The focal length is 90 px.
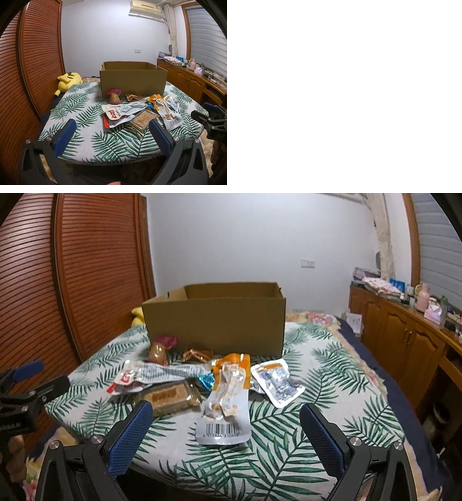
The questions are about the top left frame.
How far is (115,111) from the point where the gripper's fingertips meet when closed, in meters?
0.14

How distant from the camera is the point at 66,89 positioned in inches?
35.06

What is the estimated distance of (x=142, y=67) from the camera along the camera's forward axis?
1.812 ft

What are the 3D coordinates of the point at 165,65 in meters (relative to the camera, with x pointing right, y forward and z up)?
(1.269, 1.734, 0.684)

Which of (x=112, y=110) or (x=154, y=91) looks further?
(x=154, y=91)

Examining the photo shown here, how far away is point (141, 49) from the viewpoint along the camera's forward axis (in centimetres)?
194.3

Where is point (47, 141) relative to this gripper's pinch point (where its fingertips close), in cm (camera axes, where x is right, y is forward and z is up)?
(-6.1, -7.5, -0.9)

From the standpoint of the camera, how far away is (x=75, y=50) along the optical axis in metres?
1.81

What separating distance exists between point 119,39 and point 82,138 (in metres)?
2.14

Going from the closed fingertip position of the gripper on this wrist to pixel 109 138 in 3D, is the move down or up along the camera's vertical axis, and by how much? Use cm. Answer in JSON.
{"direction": "down", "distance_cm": 8.0}

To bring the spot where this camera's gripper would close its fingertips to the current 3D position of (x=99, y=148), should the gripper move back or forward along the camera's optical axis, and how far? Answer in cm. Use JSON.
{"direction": "forward", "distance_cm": 4.7}

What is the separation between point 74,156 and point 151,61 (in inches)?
99.03

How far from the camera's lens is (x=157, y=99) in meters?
0.30

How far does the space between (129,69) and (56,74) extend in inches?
34.38

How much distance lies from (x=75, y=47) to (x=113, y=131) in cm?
218.4

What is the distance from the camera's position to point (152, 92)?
1.273 ft

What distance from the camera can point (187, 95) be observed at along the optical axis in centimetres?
113.8

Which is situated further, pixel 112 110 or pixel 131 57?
pixel 131 57

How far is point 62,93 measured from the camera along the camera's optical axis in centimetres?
90.3

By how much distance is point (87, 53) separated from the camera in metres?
1.88

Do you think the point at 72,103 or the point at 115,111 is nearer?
the point at 115,111

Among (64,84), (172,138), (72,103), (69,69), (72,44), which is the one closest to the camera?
(172,138)

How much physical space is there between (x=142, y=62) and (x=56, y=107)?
566mm

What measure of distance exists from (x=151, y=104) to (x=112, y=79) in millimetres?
180

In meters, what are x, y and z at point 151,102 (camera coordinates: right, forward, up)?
(0.148, 0.314, -0.032)

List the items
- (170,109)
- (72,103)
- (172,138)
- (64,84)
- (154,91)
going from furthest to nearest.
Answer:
(64,84), (154,91), (72,103), (170,109), (172,138)

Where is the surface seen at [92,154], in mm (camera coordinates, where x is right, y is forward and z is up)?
(-47, 163, -137)
